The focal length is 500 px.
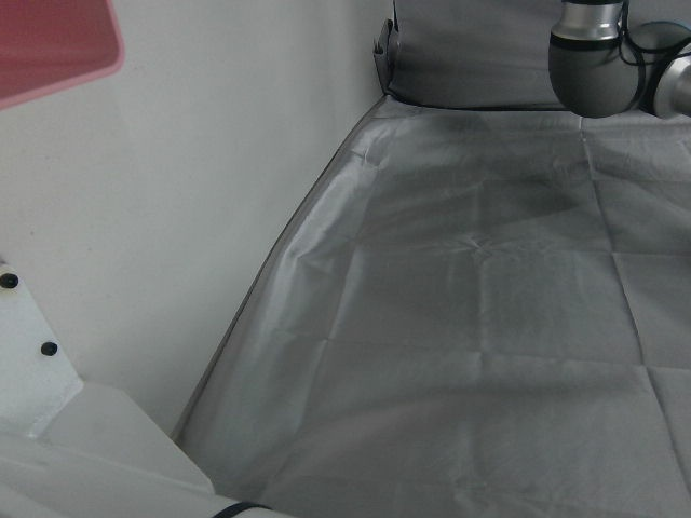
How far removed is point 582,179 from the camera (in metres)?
0.872

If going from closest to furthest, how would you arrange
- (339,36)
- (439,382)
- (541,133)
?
(439,382), (339,36), (541,133)

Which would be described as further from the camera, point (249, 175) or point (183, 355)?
point (249, 175)

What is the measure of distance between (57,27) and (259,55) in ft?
1.207

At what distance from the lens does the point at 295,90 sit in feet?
2.395

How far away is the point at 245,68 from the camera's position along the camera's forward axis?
1.954ft

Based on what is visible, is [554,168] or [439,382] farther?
[554,168]

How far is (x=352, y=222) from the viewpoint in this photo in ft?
2.639

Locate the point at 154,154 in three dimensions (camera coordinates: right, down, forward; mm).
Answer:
(-177, -96, 459)

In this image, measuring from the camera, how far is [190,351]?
0.544 meters

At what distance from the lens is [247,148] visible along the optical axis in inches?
24.22

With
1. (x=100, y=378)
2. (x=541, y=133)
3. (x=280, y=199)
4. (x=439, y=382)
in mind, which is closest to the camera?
(x=100, y=378)

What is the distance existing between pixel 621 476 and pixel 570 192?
510 millimetres

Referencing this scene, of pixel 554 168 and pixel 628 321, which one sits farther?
pixel 554 168

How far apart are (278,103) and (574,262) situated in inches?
18.54

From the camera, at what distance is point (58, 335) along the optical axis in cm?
37.7

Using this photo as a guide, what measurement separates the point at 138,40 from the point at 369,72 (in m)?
0.716

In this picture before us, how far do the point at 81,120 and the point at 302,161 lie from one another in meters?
0.427

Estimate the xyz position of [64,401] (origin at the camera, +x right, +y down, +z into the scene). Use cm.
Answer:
(-21.8, 11.0, 38.3)

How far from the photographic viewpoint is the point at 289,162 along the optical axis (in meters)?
0.734

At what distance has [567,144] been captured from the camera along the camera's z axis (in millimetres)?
978

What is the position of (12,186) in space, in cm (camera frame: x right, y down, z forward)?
(-22.3, -4.9, 33.0)

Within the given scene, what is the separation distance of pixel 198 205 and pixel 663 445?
0.526 meters
